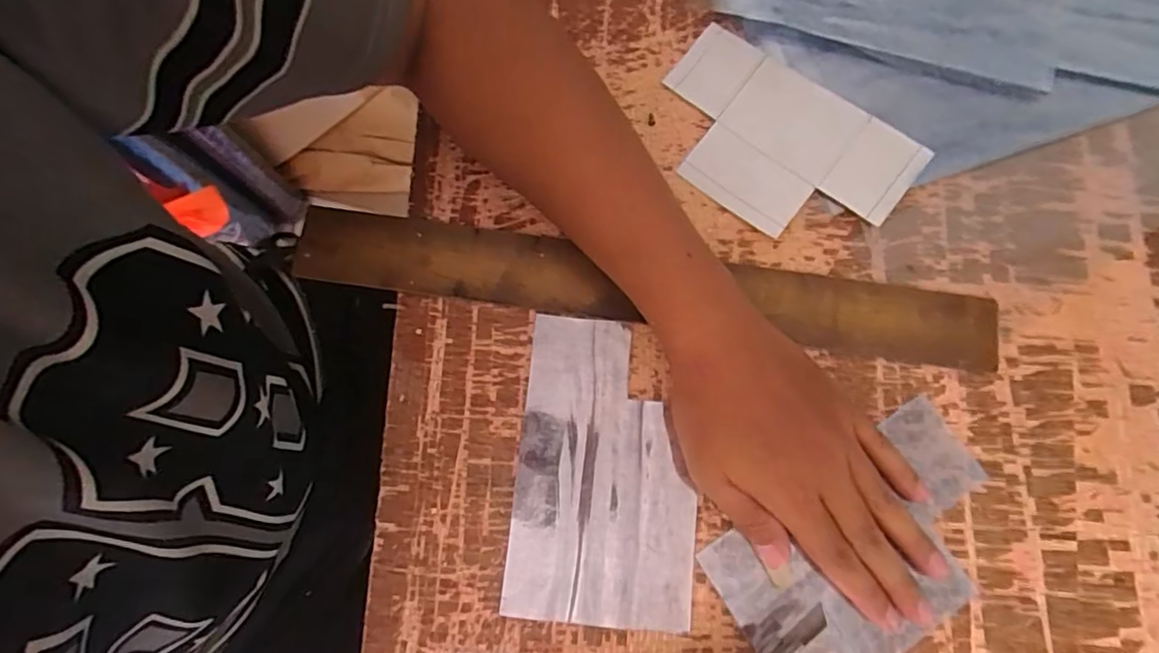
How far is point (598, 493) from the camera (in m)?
0.330
